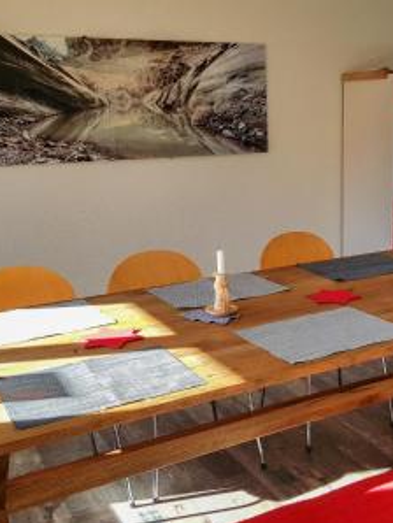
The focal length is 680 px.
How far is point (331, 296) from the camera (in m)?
2.348
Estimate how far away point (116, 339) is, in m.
1.987
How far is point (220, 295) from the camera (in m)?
2.195
